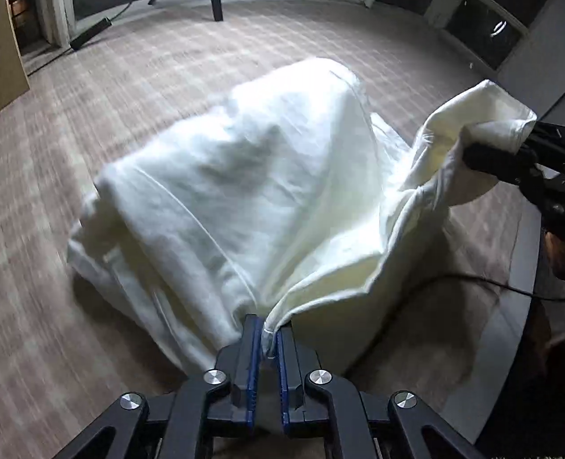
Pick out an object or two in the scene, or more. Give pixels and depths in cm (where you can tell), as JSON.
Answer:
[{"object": "white garment", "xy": [238, 198], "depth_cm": 12.4}, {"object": "checked bed cover", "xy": [6, 225]}]

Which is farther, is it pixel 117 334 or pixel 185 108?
pixel 185 108

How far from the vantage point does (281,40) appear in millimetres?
350

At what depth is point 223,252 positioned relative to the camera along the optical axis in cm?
11.4

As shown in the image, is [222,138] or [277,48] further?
[277,48]

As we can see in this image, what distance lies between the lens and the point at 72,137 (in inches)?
7.31

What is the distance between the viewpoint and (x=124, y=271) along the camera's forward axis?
0.117 metres

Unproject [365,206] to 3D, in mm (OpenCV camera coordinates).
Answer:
(45, -13, 146)

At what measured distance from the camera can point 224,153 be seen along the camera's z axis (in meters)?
0.125

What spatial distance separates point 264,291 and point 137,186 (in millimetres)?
74

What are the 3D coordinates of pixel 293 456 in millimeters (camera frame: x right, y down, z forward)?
(9, 141, 128)

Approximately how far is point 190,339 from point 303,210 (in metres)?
0.077

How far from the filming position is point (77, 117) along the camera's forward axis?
0.645 feet

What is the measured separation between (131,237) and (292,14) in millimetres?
550

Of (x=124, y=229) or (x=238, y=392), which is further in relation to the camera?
(x=124, y=229)

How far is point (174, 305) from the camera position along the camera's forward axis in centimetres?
11.1

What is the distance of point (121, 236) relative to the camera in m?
0.120

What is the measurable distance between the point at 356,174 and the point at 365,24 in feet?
2.113
